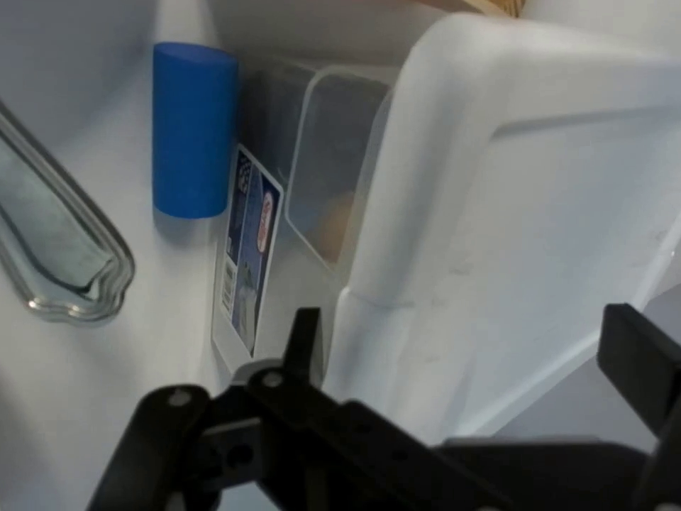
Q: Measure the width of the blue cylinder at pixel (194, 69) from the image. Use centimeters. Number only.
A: 3.0
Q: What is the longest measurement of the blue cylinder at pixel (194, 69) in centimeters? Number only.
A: 6.7
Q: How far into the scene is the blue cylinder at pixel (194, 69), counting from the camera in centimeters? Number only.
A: 18.5
